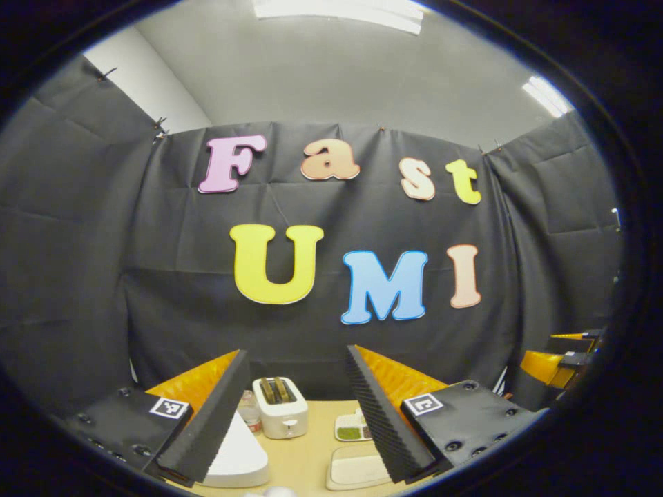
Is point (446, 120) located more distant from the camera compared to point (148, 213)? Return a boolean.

True

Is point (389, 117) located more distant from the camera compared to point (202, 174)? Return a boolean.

True

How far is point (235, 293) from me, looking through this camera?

Relative to the camera, point (235, 293) sits at a depth of 76.7 cm.

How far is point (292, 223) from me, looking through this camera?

From the look of it, point (292, 223) is 85.4 cm from the camera.

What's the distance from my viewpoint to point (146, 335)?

The estimated depth of point (146, 335) from the camera is 63.2 cm.

